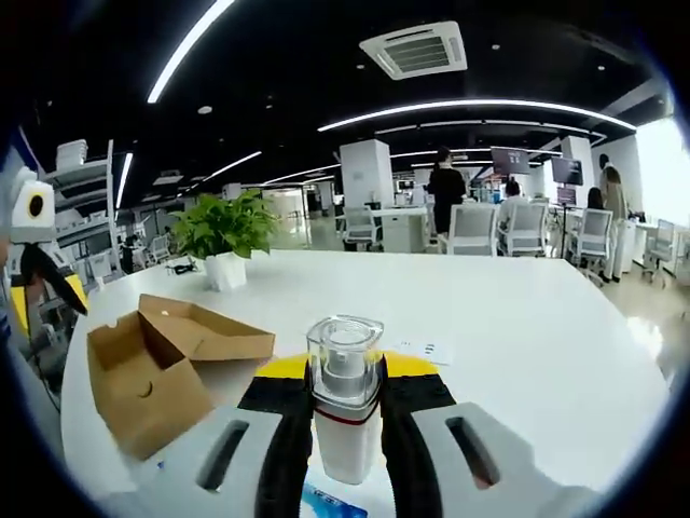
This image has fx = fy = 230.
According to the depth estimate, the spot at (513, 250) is 6 feet from the camera.
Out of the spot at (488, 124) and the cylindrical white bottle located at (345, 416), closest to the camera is the cylindrical white bottle located at (345, 416).
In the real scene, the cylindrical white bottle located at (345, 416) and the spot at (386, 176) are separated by 19 feet, point to point.
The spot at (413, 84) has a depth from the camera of 8 feet.
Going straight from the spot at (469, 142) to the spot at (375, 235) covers 14 feet.
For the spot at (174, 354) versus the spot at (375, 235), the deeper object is the spot at (375, 235).
